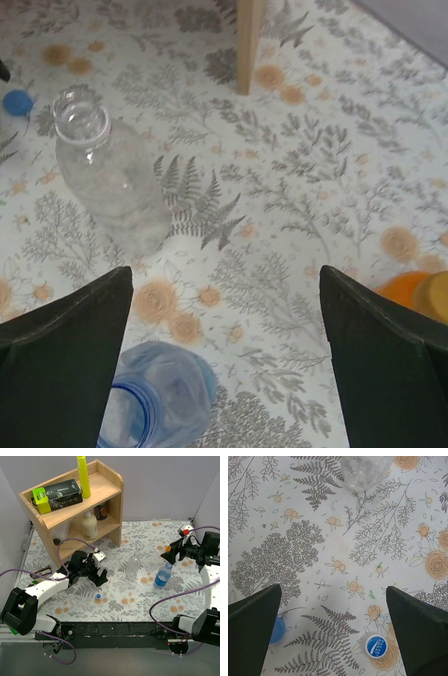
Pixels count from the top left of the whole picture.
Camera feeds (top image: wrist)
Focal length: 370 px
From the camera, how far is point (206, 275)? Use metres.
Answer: 0.382 m
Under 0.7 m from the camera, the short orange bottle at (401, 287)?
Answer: Yes
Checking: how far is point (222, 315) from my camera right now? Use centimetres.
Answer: 36.7 cm
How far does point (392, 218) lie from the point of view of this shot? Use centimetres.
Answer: 40.0 cm
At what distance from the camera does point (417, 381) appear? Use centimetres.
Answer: 7.2 cm
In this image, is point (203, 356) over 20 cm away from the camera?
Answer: Yes
